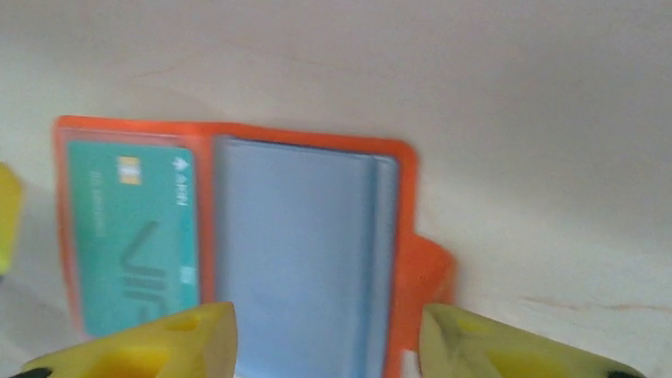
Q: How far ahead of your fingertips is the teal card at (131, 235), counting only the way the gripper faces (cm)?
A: 8.8 cm
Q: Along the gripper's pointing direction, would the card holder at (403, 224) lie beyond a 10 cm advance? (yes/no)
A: No
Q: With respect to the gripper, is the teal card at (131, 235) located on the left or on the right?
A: Left
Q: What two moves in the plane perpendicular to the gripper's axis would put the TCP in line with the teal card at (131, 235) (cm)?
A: 8.6 cm left; 4.0 cm down
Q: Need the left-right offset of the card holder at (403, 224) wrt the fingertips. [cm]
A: 2.4 cm right
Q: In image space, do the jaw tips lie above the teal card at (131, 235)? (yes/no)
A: No
